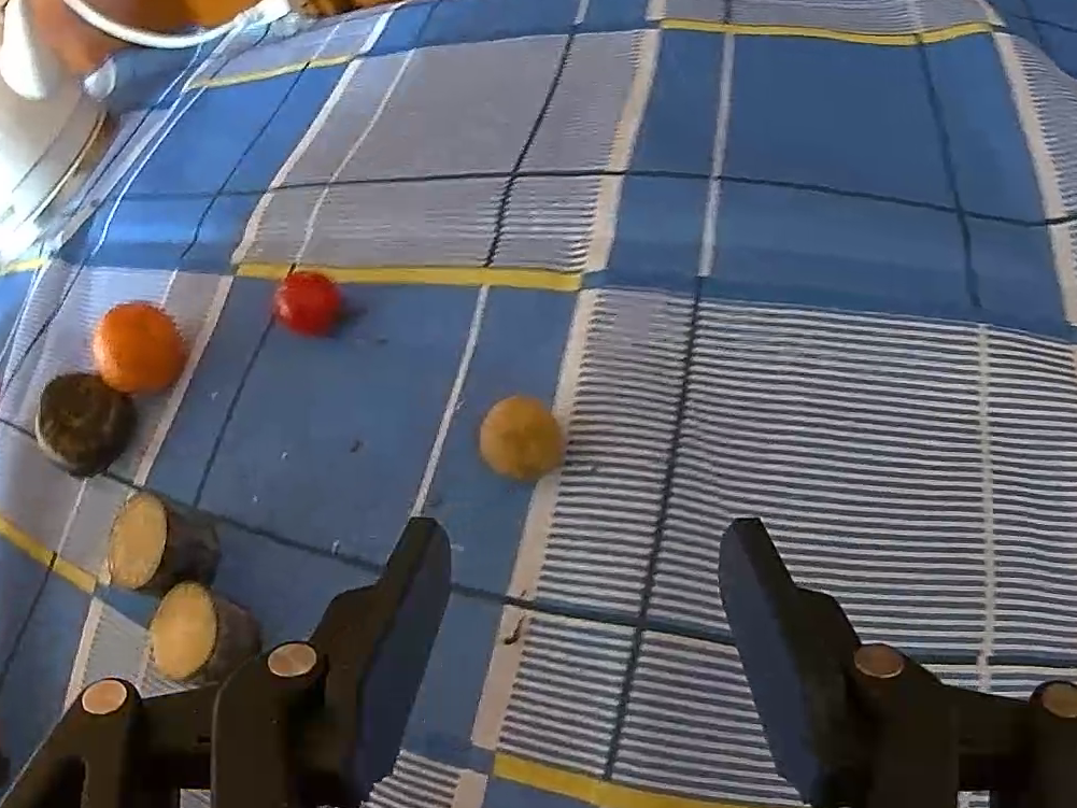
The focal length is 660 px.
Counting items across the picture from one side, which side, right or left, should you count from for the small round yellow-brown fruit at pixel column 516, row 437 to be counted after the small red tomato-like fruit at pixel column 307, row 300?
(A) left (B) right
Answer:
A
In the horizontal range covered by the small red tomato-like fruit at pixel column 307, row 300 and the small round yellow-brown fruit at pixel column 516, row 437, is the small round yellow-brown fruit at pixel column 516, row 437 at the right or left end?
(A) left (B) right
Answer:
B
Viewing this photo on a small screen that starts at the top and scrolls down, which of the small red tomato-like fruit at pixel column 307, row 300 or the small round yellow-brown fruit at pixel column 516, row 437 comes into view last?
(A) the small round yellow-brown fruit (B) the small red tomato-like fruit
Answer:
A
